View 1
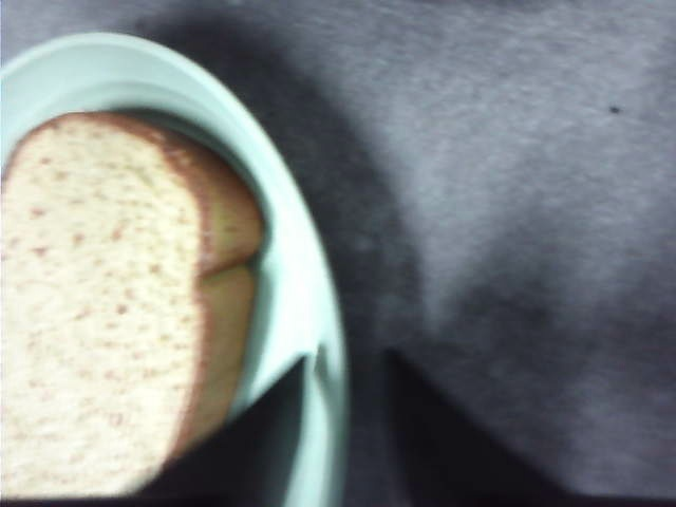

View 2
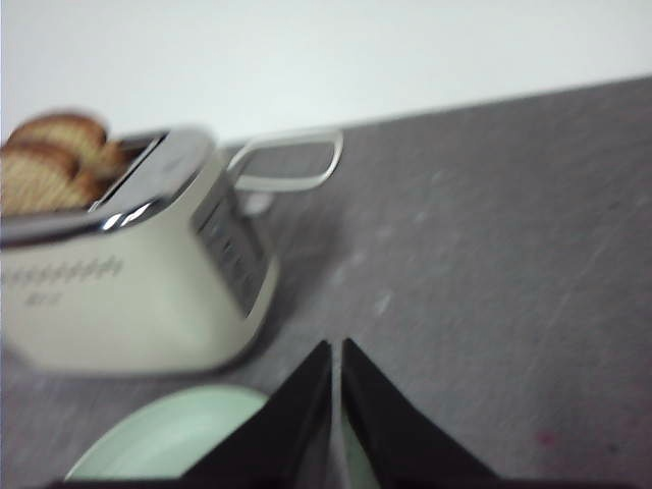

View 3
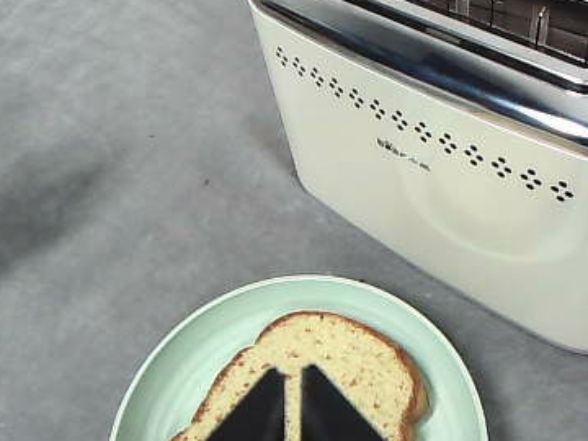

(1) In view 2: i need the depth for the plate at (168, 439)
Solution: Approx. 36.2 centimeters
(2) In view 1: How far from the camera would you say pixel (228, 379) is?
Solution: Approx. 14.0 centimeters
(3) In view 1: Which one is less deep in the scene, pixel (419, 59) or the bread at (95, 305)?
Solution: Pixel (419, 59)
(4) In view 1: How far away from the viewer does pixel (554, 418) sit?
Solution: Approx. 10.9 centimeters
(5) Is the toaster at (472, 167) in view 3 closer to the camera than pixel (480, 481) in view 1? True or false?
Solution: False
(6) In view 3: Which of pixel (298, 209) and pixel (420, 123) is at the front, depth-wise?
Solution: Pixel (420, 123)
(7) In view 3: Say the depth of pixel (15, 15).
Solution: Approx. 71.8 centimeters
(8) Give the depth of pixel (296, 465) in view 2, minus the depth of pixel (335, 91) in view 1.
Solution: -6.3 centimeters
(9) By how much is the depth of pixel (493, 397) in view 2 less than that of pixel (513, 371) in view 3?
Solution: 8.4 centimeters
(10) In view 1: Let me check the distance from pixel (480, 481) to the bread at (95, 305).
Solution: Approx. 12.4 centimeters
